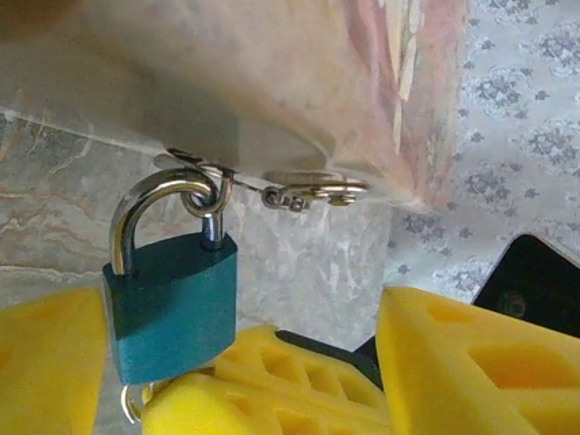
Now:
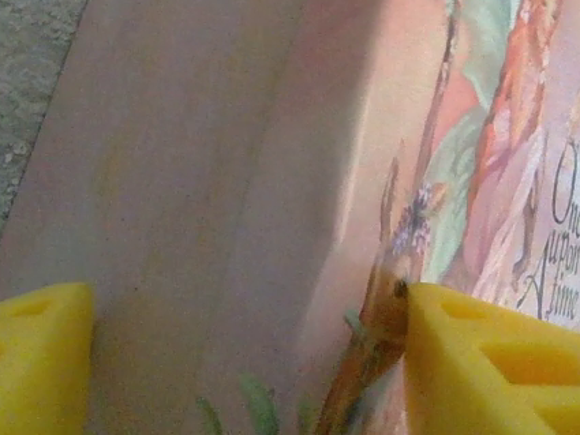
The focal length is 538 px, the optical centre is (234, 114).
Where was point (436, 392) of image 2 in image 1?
on the gripper
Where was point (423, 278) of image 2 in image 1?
moved
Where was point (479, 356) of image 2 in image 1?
on the gripper
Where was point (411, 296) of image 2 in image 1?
on the gripper
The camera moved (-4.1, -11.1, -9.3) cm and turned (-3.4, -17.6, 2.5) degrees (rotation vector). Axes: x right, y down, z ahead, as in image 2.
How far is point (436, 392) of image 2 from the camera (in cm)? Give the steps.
Match in image 1: it moves with the camera, so can't triangulate
Estimated depth ≈ 7.4 cm
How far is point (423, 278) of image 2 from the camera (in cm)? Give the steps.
Match in image 1: it moved, so can't triangulate
Estimated depth ≈ 9.3 cm
